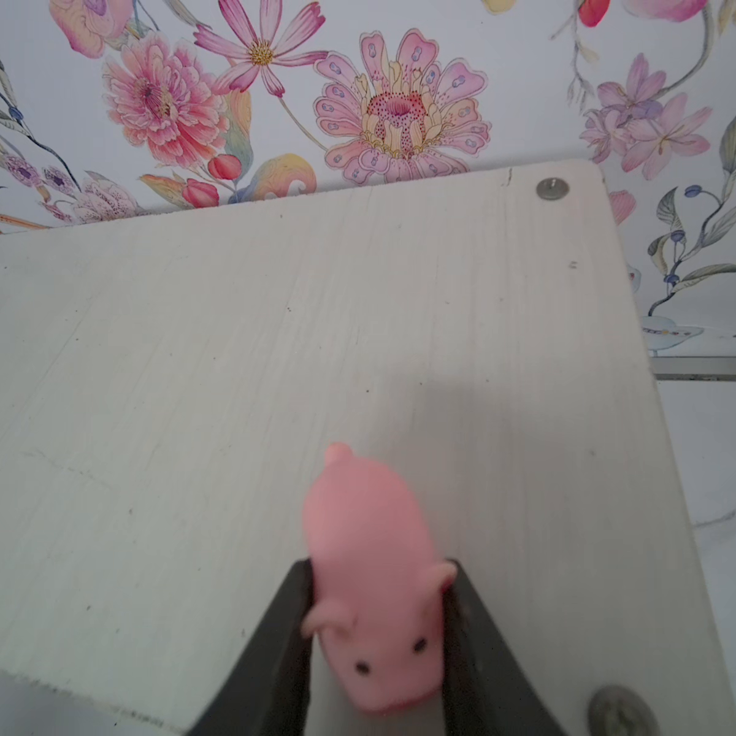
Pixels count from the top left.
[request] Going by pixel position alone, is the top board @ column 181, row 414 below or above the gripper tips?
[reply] above
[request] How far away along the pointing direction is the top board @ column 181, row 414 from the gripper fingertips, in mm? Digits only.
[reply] 64
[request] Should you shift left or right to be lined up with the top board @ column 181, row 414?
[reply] left
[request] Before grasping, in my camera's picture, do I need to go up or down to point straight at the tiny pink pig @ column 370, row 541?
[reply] up
